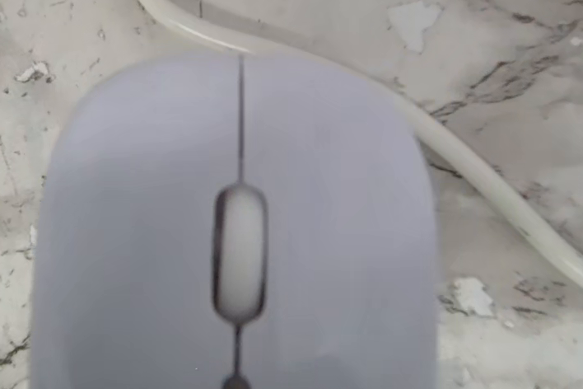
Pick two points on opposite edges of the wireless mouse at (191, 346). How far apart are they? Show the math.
Actual size ≈ 5.1 cm
Edge pixels: (29, 345), (434, 348)
Size in the image = √((434 - 29)² + (348 - 345)²) = 405 px
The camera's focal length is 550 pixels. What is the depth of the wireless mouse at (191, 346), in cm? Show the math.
Distance from the camera = focal length × actual size / size in the image = 550 × 5.1 / 405 = 6.9 cm
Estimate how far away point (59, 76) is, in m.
0.188
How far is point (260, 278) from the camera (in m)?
0.069
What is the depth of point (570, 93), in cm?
16.6
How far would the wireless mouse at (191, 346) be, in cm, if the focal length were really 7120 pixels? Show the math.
Distance from the camera = focal length × actual size / size in the image = 7120 × 5.1 / 405 = 89.7 cm
